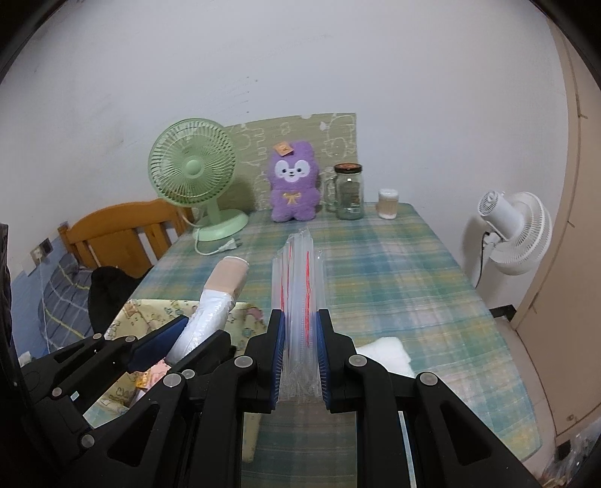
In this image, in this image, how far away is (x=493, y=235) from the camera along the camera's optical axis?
53.9 centimetres

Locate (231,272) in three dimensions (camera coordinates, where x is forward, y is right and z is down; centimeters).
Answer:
(16.8, -5.0, 1.1)

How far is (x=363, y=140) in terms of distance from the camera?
58.8 centimetres

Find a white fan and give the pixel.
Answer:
(514,233)

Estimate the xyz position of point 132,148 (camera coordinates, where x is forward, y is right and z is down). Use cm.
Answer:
(59.7, -59.4, -39.3)

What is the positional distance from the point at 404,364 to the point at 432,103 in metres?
0.697

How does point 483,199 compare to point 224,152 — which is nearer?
point 224,152

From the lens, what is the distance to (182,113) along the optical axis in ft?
1.793

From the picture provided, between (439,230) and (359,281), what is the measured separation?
53.6 cm

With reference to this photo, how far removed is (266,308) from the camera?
370 mm

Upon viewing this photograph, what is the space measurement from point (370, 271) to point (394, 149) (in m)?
0.417

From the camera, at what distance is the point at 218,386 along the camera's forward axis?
2.54 inches

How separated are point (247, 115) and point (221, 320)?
2.043 feet

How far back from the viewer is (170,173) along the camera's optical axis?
1.455 feet

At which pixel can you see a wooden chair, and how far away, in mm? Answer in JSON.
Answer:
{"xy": [112, 236], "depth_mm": 773}

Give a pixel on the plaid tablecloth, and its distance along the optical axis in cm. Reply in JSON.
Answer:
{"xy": [394, 270], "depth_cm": 40.7}

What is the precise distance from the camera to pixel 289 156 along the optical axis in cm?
58.3

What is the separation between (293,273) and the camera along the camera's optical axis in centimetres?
14.0

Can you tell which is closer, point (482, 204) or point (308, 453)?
point (308, 453)

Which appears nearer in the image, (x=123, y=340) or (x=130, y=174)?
(x=123, y=340)
